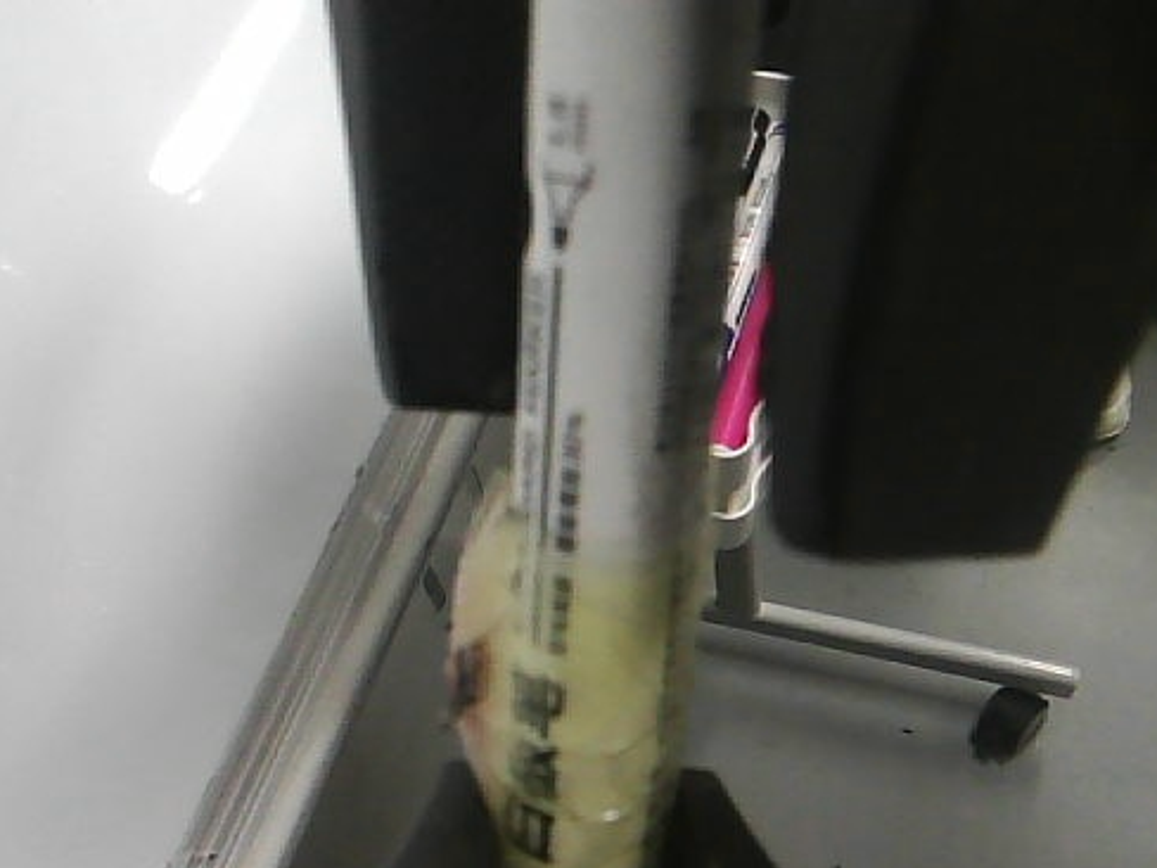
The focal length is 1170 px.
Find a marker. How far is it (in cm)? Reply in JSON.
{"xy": [603, 475], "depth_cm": 8.4}
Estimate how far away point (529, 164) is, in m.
0.079
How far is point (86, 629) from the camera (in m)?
0.186
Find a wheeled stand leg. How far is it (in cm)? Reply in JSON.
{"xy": [985, 715], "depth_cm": 99.7}
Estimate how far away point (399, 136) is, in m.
0.084
